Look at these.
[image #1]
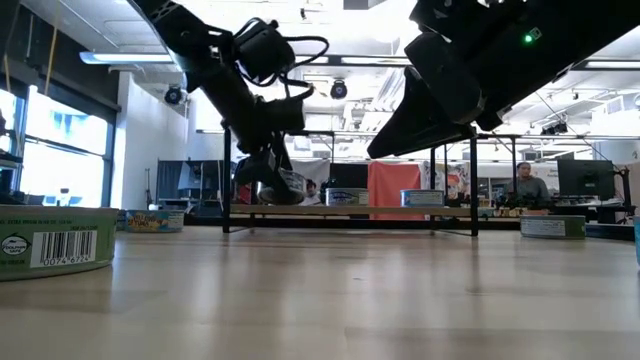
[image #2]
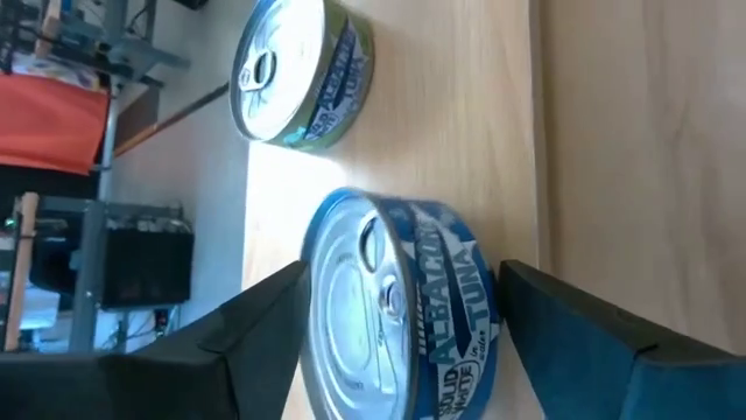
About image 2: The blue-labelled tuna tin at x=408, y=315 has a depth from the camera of 8.7 centimeters.
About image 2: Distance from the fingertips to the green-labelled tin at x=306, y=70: 11.1 centimeters.
